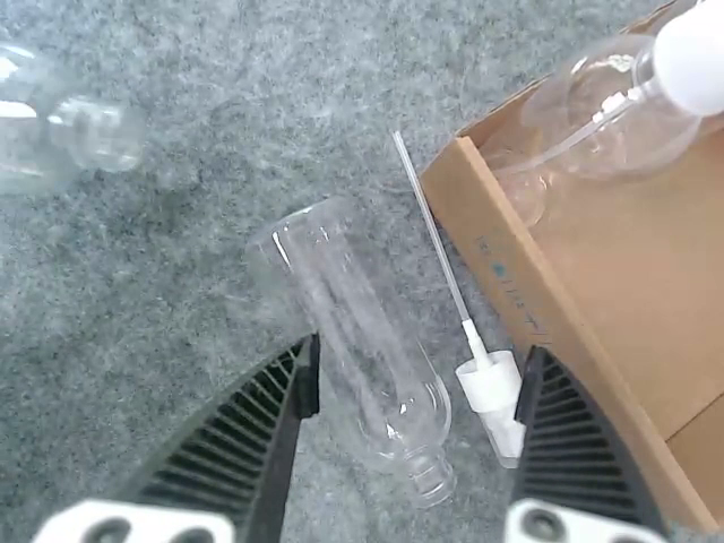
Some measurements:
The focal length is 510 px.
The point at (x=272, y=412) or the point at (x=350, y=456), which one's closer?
point at (x=272, y=412)
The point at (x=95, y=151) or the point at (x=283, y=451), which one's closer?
point at (x=283, y=451)
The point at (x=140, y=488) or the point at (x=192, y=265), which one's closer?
point at (x=140, y=488)
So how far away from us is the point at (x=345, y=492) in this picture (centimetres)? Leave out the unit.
22.0
